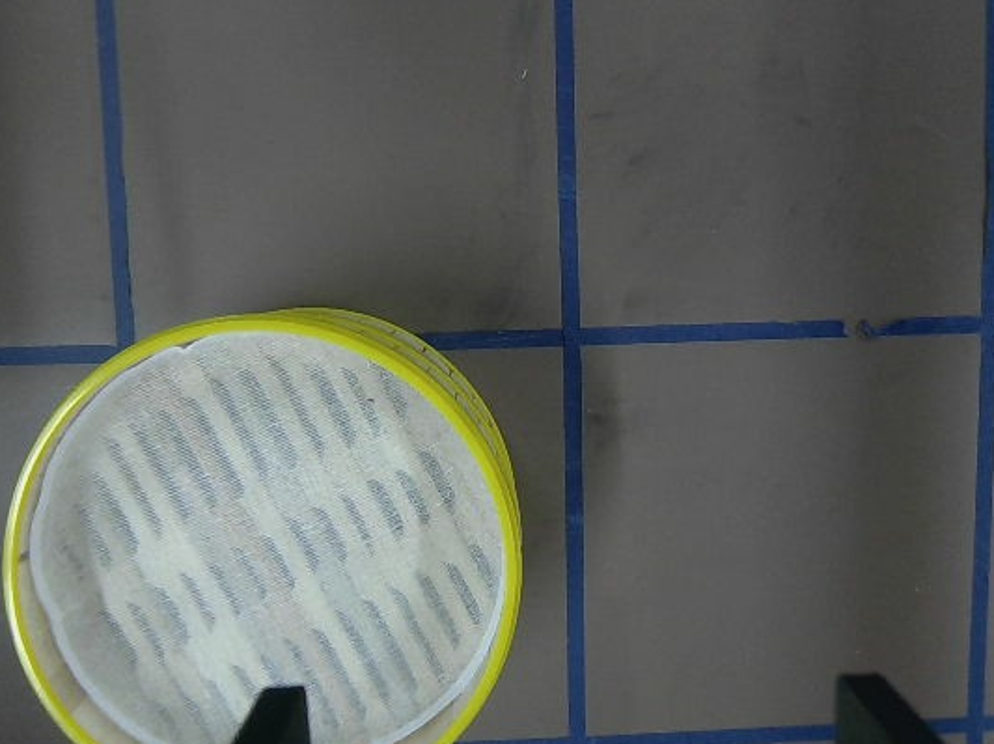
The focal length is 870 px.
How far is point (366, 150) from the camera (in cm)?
46.7
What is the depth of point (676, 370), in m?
0.486
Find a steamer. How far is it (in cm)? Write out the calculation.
Position in the image: (267, 560)
Edges: (5, 527), (521, 585)
Span in the image = √((521 − 5)² + (585 − 527)²) = 519 px
Actual span ≈ 22.6 cm
Distance = focal length × actual span ÷ span in the image = 870 × 22.6 ÷ 519 = 37.9 cm
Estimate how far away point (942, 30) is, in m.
0.471
